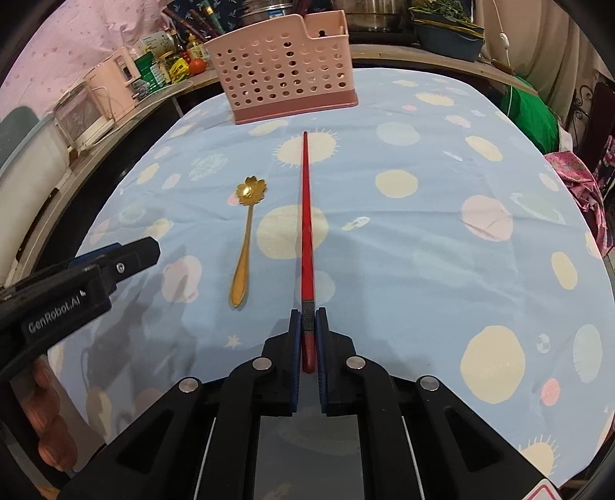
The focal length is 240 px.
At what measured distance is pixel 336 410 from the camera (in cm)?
6.3

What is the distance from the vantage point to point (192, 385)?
0.200 ft

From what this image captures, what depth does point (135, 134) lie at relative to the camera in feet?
1.614

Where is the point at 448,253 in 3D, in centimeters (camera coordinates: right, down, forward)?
(9.1, -0.3, 13.6)

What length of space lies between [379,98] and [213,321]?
349mm

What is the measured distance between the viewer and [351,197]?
0.584 feet

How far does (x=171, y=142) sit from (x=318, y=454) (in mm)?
476

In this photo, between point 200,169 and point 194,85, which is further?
point 194,85

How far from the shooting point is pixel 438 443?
0.040 m

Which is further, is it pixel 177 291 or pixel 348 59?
pixel 348 59

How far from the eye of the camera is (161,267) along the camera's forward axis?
0.180 m

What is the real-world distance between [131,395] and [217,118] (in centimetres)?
43.0

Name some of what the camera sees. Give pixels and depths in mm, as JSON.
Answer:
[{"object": "pink perforated caddy", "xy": [285, 69], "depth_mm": 233}, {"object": "red chopstick", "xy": [306, 215], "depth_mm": 169}]

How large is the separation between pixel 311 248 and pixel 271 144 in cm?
16.1

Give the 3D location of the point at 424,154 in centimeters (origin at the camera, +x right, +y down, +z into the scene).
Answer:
(11.0, -9.9, 19.2)

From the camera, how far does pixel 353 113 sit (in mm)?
255

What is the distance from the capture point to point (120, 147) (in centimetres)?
46.3

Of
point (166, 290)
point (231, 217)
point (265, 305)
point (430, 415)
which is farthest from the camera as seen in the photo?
point (231, 217)
